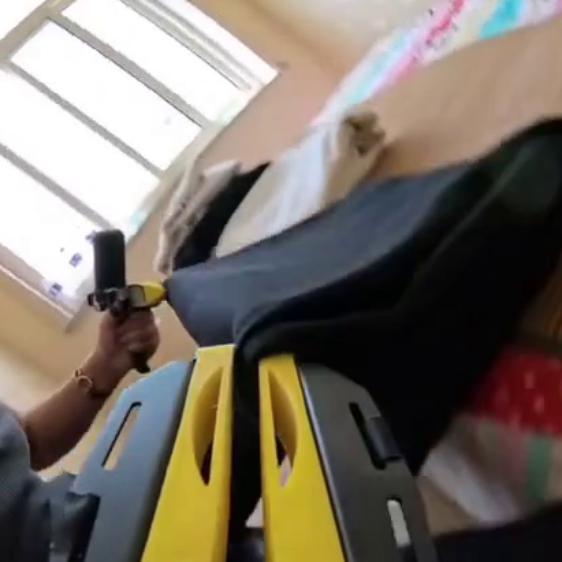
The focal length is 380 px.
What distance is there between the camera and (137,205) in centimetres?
194.6

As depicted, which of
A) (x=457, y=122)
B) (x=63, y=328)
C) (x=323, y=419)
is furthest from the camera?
(x=63, y=328)

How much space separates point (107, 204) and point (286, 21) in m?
1.471

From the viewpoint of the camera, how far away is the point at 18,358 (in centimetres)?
159.5

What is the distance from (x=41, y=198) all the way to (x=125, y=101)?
715 millimetres

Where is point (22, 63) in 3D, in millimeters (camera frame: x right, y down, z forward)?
(-1447, -1378, 1791)

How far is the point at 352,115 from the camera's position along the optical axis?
0.693 m

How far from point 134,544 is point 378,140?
82.6 centimetres

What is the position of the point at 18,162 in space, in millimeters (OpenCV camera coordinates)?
(-1379, -711, 1748)

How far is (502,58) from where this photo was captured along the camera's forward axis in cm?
62.4

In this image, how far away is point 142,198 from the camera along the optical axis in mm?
1963

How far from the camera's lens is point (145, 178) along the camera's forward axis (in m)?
1.977

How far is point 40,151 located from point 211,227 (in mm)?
1575

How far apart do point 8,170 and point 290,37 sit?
68.69 inches

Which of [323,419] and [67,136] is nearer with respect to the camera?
[323,419]

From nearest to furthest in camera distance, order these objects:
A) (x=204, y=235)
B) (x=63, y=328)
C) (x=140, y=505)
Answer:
(x=140, y=505)
(x=204, y=235)
(x=63, y=328)

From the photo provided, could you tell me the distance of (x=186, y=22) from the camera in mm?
2034

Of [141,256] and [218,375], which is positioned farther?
[141,256]

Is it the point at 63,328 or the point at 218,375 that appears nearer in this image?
the point at 218,375

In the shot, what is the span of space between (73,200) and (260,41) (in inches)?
53.94

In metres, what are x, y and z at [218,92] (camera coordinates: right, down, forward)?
(-0.341, -1.132, 2.162)

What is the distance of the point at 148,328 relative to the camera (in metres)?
0.512

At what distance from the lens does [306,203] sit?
2.128 ft
